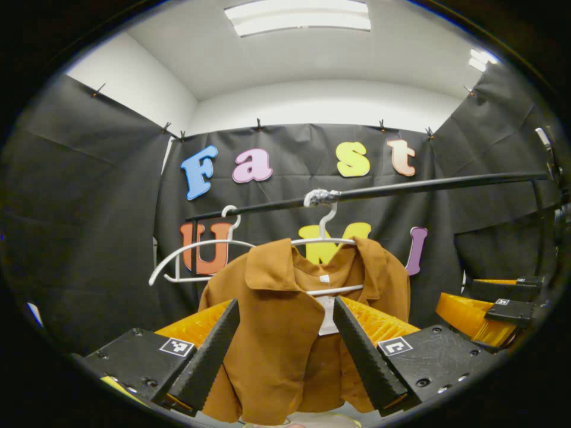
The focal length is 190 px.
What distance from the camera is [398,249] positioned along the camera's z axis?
2.301 feet

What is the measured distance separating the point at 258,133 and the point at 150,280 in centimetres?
102.7

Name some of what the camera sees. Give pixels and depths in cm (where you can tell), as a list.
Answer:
- white hanger [320,239]
- brown shirt [289,321]: 21.7 cm
- empty hanger [181,249]
- black rail [384,191]: 23.4 cm

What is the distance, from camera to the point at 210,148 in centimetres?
99.9

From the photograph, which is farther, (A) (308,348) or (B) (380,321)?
(A) (308,348)

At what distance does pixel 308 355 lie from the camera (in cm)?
20.0

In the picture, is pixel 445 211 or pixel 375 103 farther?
pixel 375 103

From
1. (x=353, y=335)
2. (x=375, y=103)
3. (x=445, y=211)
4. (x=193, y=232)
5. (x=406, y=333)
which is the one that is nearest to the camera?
(x=406, y=333)

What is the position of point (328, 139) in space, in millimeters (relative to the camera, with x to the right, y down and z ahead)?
(220, -439, 906)

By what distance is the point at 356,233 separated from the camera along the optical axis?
2.394ft

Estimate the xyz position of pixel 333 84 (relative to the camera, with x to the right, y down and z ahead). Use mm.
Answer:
(525, -1646, 1613)

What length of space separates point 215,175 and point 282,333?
0.933m

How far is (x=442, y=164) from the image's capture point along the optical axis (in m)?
0.754

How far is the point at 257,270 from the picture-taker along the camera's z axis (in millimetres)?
228

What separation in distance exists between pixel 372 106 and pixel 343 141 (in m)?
0.973

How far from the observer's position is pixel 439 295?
638 millimetres

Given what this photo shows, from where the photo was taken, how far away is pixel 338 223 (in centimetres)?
75.9

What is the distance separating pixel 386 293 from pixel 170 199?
1.059 m
